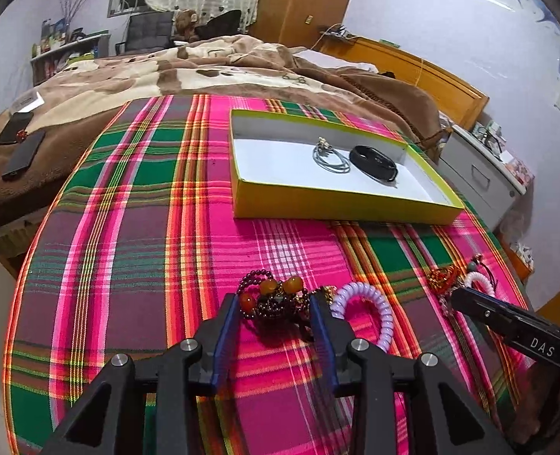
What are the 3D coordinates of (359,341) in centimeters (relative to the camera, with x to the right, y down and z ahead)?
(2.9, 4.1, 7.6)

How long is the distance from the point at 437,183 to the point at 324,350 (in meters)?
0.309

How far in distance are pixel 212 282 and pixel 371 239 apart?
137mm

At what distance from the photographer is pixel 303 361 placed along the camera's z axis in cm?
11.5

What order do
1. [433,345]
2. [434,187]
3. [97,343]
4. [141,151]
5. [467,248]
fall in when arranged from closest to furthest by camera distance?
[97,343]
[433,345]
[141,151]
[467,248]
[434,187]

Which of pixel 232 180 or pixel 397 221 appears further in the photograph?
pixel 397 221

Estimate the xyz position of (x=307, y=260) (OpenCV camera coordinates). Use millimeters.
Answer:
(20, 23, 165)

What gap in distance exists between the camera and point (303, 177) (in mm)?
234

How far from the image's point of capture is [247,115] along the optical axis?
0.258 metres

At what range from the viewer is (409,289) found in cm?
16.8

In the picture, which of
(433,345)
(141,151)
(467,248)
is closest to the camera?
(433,345)

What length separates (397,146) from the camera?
32.9cm

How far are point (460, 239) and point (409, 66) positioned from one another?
1478 mm

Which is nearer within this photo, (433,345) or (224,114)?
(433,345)

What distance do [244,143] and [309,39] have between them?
2.026m

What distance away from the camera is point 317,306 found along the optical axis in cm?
10.7

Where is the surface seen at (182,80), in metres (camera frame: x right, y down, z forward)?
(-0.299, -0.460, 0.587)

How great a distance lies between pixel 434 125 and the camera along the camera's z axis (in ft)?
2.455

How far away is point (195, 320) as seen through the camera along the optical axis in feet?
0.381

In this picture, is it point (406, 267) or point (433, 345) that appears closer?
point (433, 345)

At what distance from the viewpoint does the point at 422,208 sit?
0.694 ft

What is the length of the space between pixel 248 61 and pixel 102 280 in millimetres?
1103
